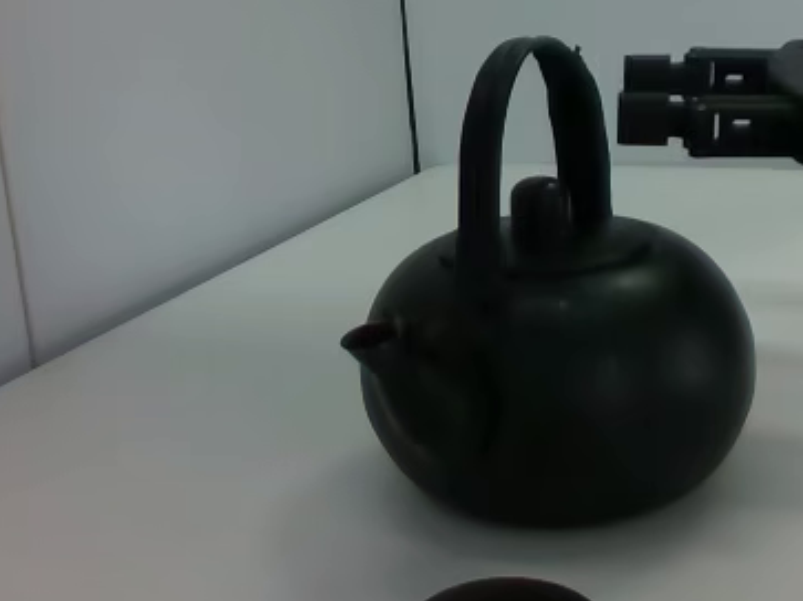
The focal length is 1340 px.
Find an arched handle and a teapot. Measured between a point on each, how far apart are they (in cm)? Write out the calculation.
Arched handle: pixel (576, 109), depth ≈ 48.2 cm
Teapot: pixel (556, 356), depth ≈ 41.3 cm
Offset in the image plane ≈ 8.3 cm
Depth offset = 48.2 - 41.3 = 6.9 cm
Total distance = √(offset in the image plane² + depth offset²) = √(8.3² + 6.9²) = 10.8 cm
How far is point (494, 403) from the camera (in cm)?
41.2
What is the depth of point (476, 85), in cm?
43.2
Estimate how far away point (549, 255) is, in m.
0.439
